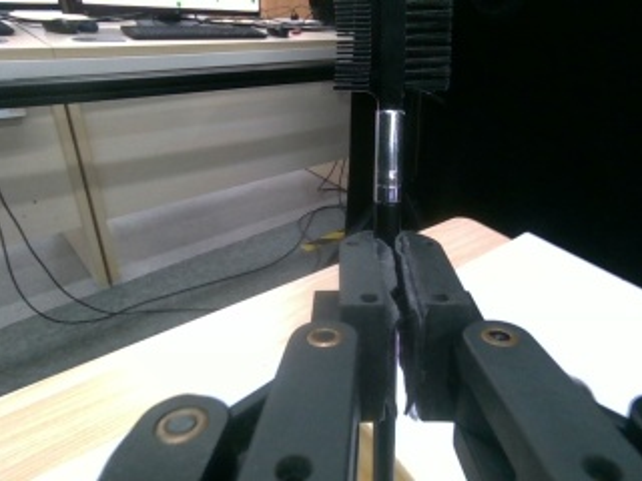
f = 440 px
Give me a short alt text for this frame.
Gripper holding a black comb-brush upright
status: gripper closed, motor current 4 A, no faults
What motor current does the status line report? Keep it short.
4 A
From the camera, how far is the silver ferrule at 386,153 (inches)? Just the number.
4.2
When you look at this picture and think about how far things are from the camera, which would you say is nearer, pixel 11,381 or pixel 49,257?
pixel 11,381
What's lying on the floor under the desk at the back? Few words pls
Black cables
Pixel 267,357 or pixel 203,163: which one is farther away from the camera?
pixel 203,163
Pixel 482,139 — depth (inches)? Just the number.
46.4
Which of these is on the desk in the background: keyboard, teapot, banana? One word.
Keyboard
